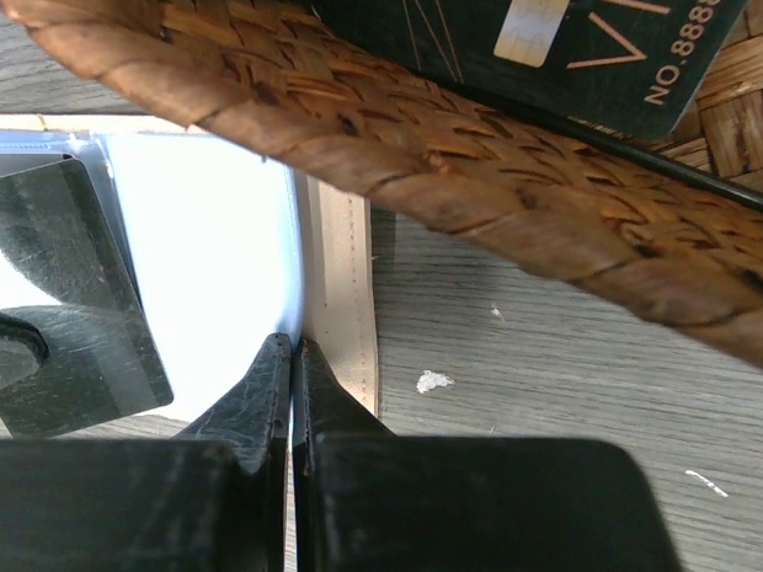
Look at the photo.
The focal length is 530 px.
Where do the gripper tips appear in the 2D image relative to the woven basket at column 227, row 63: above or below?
below
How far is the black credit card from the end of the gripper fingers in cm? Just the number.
9.9
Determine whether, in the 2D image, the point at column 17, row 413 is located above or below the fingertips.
below
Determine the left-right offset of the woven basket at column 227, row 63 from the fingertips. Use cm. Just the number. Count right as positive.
-0.5
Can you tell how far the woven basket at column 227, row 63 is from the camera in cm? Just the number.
5.5
